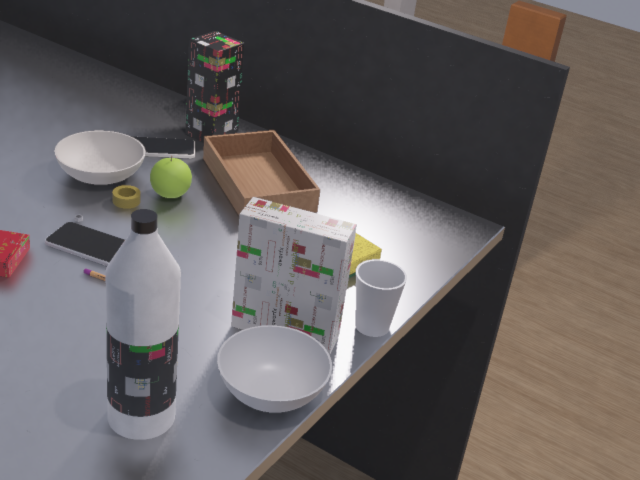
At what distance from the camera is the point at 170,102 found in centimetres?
205.0

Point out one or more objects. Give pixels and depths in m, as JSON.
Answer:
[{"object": "phone", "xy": [168, 147], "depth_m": 1.861}]

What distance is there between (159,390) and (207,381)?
14.7cm

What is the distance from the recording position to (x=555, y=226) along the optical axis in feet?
11.620

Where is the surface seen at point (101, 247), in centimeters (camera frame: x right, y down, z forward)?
(-35.7, 1.2, 155.0)

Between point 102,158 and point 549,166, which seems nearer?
point 102,158

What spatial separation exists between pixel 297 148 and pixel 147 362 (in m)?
0.872

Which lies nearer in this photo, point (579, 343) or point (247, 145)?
point (247, 145)

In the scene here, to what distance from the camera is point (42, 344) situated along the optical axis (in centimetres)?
134.8

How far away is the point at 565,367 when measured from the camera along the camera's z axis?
2845 mm

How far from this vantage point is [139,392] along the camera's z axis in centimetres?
117.2

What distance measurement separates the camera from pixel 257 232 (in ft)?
4.357

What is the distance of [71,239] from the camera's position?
1.560 m

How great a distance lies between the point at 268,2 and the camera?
1967 millimetres

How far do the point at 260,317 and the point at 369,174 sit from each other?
1.856 ft

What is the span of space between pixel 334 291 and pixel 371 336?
5.68 inches

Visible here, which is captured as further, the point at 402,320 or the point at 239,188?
the point at 239,188

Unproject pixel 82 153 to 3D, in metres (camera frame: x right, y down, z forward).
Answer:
(-0.447, -0.163, 1.786)
